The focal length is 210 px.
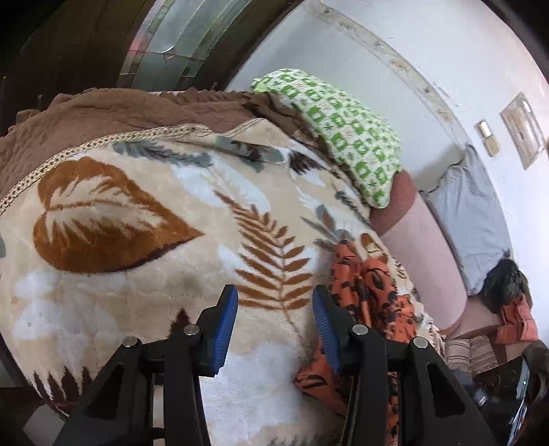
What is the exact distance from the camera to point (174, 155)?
211 mm

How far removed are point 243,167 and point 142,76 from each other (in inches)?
24.97

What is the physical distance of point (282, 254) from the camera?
9.69 inches

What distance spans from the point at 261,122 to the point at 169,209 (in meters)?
0.295

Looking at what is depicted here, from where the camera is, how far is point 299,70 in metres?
0.497

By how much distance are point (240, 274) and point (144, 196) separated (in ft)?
0.365

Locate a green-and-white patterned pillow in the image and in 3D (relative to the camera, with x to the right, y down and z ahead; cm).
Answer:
(343, 127), at (18.6, -28.5, 48.0)

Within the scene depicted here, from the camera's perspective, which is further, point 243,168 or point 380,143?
point 380,143

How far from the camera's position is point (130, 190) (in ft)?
0.481

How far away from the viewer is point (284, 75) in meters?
0.462

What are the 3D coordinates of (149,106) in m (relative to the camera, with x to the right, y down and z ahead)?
(-0.145, -0.153, 0.183)

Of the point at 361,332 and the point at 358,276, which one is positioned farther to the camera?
the point at 358,276

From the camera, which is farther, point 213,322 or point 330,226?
point 330,226

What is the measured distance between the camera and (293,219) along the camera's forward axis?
309mm

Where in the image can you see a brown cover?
(103, 110)

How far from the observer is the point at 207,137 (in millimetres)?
239

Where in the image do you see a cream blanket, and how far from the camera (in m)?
(154, 292), 0.129 m

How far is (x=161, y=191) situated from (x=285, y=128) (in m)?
0.360

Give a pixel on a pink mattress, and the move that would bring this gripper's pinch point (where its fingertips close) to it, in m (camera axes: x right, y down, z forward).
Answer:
(422, 247), offset (0.526, 0.007, 0.473)

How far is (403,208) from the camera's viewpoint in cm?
59.7

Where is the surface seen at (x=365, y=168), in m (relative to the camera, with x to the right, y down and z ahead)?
(0.244, -0.177, 0.498)
